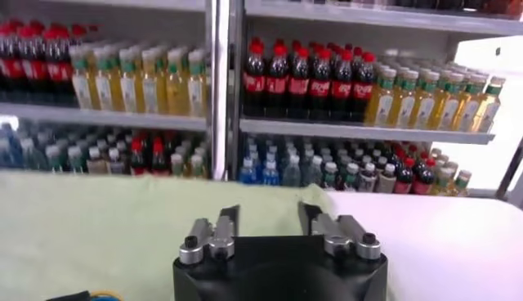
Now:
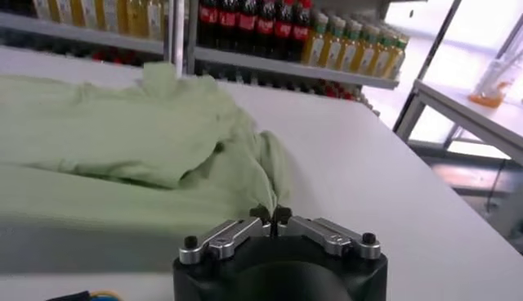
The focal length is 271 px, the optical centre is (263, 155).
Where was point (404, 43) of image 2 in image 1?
[497, 88]
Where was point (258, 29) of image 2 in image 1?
[312, 93]
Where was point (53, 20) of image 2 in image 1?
[93, 108]
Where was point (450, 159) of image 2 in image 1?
out of view
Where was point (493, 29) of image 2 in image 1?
out of view
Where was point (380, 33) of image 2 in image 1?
[464, 79]
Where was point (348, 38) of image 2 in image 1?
[422, 90]
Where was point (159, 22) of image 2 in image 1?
[201, 97]
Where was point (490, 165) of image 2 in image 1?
out of view
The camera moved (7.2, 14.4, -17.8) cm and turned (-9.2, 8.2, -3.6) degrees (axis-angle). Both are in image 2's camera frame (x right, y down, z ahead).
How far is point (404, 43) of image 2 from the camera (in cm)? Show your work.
Same point in image 1: (497, 88)
Lens distortion: small
With the camera's turn undone = (497, 88) rotated by (9.2, -8.2, 3.6) degrees = (450, 63)
Parallax in x = 450 − 404 = 46 px
Pixels from centre = 450 − 263 = 187 px
Depth = (focal length × move right − pixels from centre × move ahead) ÷ parallax = (271 × 7.2 − 187 × (-17.8)) ÷ 46 = (1951.2 − (-3328.6)) ÷ 46 = 5279.8 ÷ 46 = 114.8 cm
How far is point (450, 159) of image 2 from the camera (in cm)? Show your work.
Same point in image 1: out of view, so can't triangulate
Estimated depth ≈ 227.5 cm
